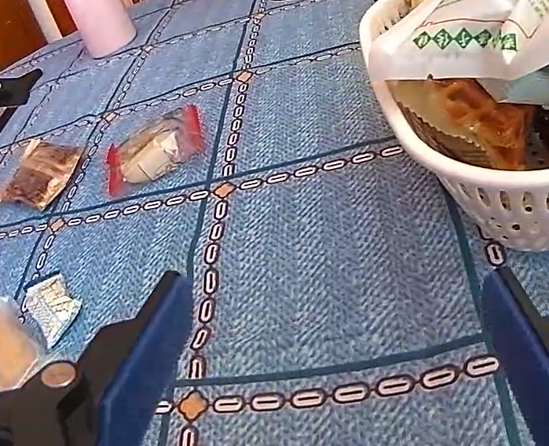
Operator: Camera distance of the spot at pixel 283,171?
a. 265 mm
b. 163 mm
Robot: a. 265 mm
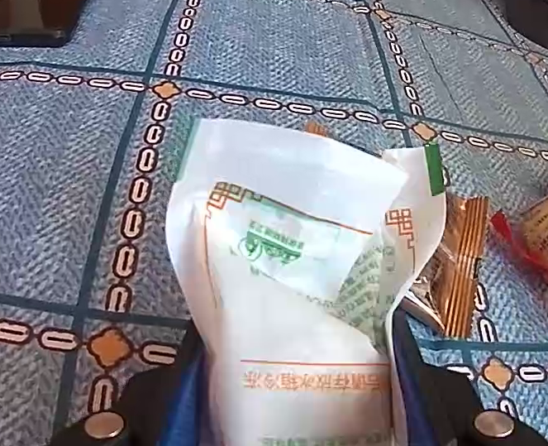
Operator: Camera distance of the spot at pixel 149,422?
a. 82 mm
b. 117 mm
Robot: a. 82 mm
